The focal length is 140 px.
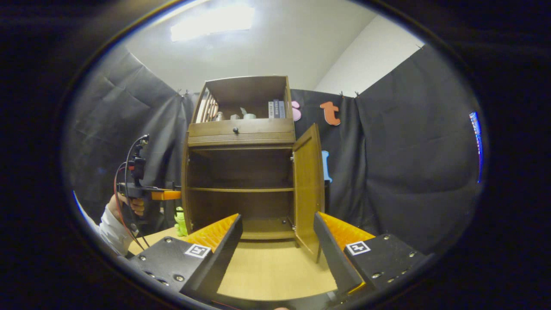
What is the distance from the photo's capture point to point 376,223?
2.685ft

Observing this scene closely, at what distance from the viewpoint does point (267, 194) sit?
1.009 meters

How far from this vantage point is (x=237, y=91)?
94.1cm

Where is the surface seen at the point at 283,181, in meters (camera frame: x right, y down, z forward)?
(0.049, 0.191, 0.985)

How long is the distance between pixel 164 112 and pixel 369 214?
2.056 metres

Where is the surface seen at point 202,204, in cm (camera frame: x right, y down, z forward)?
(-47.5, 33.7, 75.3)

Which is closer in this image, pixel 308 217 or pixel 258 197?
pixel 308 217

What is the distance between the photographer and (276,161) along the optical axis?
1008 mm

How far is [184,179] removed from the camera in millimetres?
580

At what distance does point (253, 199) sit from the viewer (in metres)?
1.002

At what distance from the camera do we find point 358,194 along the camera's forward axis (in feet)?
3.329

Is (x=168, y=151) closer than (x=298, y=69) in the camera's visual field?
Yes

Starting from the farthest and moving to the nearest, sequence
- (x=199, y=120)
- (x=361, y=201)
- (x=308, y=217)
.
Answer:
(x=361, y=201) > (x=199, y=120) > (x=308, y=217)

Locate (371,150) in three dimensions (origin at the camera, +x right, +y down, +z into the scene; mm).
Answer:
(838, -78, 1000)

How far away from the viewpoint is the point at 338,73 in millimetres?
1651

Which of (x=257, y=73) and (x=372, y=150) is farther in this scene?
(x=257, y=73)

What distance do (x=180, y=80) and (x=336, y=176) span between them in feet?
10.053

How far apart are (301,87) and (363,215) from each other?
9.045 feet

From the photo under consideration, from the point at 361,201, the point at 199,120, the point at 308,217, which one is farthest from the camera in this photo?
the point at 361,201

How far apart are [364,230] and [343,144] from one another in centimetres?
95.2

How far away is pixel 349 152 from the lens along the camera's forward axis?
1.072 meters

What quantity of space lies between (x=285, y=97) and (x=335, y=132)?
566 mm

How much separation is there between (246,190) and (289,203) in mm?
419
